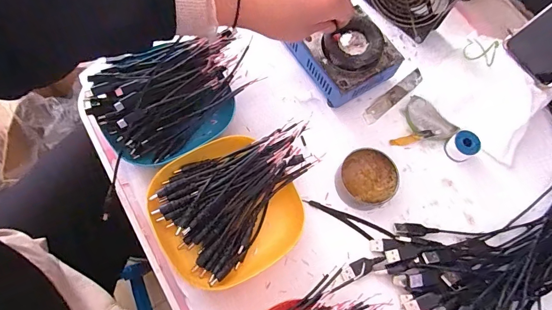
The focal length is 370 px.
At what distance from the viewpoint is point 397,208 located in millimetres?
410

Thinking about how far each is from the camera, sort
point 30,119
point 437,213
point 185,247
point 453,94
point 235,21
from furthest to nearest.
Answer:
point 30,119
point 453,94
point 437,213
point 185,247
point 235,21

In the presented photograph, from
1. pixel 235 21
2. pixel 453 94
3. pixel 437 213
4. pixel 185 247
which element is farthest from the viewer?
pixel 453 94

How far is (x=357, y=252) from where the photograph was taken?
0.388 m

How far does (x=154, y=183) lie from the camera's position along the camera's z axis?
1.218 ft

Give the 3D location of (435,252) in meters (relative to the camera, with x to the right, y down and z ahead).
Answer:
(0.164, 0.100, 0.380)

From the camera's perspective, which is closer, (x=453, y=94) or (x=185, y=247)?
(x=185, y=247)

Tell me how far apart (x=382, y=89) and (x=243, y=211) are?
0.238 m

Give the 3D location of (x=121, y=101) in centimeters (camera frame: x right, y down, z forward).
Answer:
(-16.2, -5.6, 38.5)

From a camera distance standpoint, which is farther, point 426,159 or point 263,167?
point 426,159

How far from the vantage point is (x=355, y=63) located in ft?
1.361

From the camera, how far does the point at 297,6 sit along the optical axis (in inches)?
12.82

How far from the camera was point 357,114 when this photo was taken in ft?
1.479

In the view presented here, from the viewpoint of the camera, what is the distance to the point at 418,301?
36.5 centimetres

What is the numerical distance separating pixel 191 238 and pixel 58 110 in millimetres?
535

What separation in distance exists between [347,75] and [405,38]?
0.140m

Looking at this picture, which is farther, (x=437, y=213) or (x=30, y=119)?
(x=30, y=119)

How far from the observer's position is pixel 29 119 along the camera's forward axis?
28.16 inches

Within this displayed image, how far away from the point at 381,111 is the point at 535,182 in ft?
0.627

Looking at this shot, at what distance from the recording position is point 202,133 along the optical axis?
418 mm

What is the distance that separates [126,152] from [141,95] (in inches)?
2.48

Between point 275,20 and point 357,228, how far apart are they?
0.230 metres

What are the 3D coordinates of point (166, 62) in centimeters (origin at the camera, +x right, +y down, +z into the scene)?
(-12.1, -10.2, 41.0)
